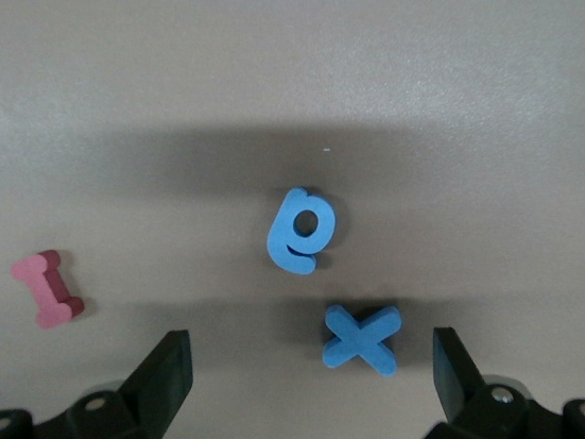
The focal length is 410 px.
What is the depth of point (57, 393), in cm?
18.7
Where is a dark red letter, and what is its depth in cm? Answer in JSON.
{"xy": [47, 289], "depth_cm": 17.4}
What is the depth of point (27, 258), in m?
0.17
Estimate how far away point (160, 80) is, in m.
0.17
